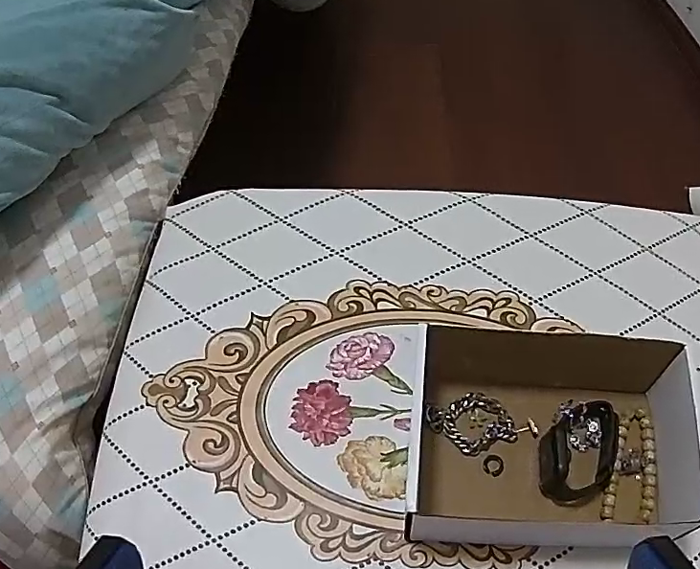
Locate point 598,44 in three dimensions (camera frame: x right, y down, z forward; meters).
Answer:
(0.681, -0.699, 1.456)

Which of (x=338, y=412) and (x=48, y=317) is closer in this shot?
(x=338, y=412)

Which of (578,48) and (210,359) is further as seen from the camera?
(578,48)

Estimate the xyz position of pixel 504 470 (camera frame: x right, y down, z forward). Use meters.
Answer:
(0.102, 0.121, 0.363)

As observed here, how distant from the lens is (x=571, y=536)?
0.304 metres

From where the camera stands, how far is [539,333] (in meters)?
0.348

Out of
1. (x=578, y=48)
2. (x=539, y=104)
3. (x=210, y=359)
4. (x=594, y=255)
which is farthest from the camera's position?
(x=578, y=48)

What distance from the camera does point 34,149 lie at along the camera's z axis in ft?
1.416

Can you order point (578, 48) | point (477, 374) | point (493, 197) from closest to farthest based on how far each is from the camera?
1. point (477, 374)
2. point (493, 197)
3. point (578, 48)

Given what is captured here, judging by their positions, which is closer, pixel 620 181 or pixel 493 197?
pixel 493 197

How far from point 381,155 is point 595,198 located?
44.5cm

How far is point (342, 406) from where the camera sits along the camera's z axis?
0.400 meters

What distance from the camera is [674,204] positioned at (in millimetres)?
1103

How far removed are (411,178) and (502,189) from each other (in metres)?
0.181

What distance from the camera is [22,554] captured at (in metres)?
0.382

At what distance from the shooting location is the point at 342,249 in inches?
18.93

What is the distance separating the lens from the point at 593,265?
0.459 m

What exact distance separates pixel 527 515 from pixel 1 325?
0.418 metres

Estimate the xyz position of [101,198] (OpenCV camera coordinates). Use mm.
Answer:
(-231, -85, 511)

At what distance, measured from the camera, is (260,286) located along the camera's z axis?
464 millimetres

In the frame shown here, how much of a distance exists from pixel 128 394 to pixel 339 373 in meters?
0.160

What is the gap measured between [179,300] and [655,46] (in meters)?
1.608

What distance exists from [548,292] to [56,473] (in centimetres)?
40.5
